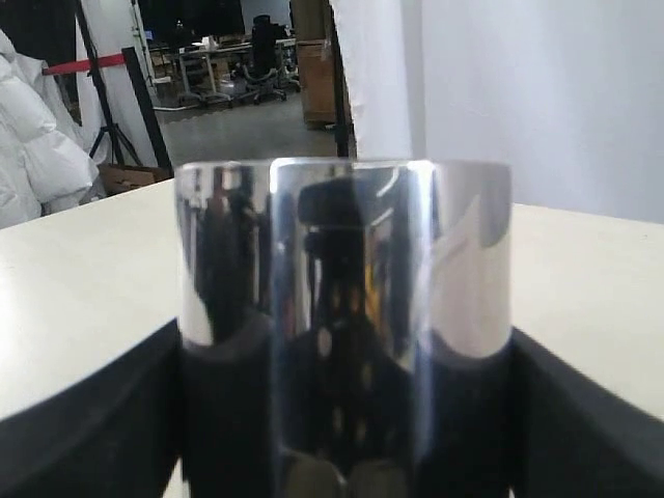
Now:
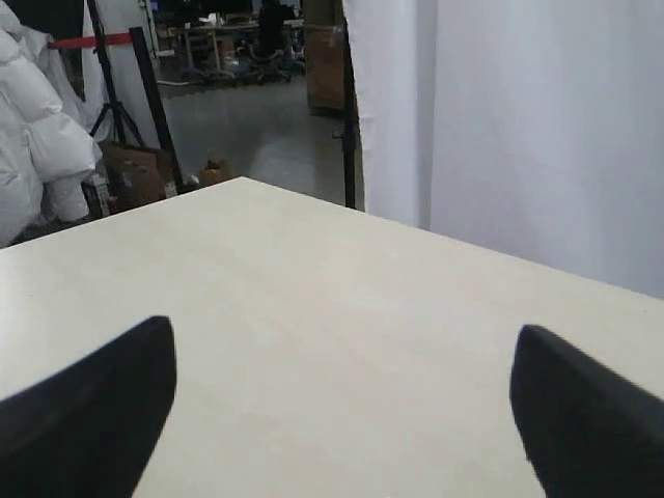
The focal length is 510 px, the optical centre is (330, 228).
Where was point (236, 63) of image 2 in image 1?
[231, 86]
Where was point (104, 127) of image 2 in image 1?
[101, 150]
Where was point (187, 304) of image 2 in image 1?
[170, 263]
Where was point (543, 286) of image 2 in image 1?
[538, 222]
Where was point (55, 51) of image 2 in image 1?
[50, 77]
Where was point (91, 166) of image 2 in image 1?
[88, 184]
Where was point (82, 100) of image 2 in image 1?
[79, 125]
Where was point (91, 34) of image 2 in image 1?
[85, 57]
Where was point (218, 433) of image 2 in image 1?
hidden
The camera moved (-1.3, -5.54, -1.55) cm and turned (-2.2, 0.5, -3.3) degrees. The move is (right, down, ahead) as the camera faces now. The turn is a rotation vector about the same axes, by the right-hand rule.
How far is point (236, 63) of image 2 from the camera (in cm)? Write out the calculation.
In image 1: (231, 86)
Lens distortion: small
Corrected for the turn = (231, 86) rotated by (2.2, -0.5, 3.3) degrees = (234, 59)
Shift in y = 59 − 63 = -4 px, too small to triangulate
Depth by eye ≈ 560.4 cm
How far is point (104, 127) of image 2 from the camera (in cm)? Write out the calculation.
In image 1: (101, 150)
Lens distortion: small
Corrected for the turn = (101, 150) rotated by (2.2, -0.5, 3.3) degrees = (99, 116)
Shift in y = 116 − 127 = -11 px
Pixels from centre = 116 − 228 = -112 px
Depth = (focal length × move down − pixels from centre × move ahead) / shift = (510 × (-5.54) − (-112) × (-1.55)) / (-11) = (-2825.4 − 173.6) / (-11) = -2999 / (-11) = 272.6 cm
